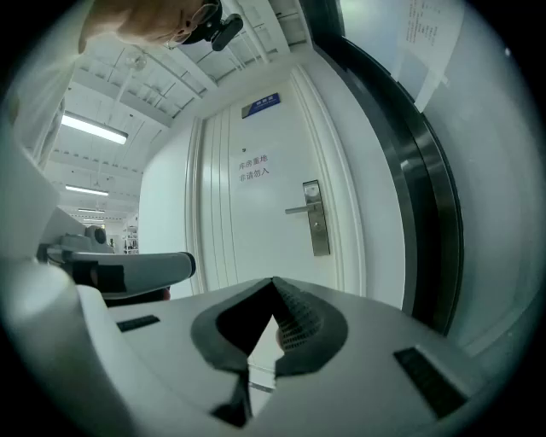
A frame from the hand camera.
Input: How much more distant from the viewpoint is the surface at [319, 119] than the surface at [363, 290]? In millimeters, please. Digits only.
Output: 119
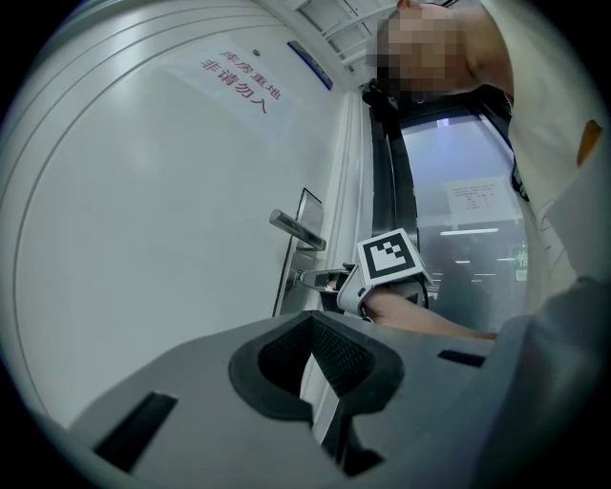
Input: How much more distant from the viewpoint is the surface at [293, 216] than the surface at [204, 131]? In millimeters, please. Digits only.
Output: 137
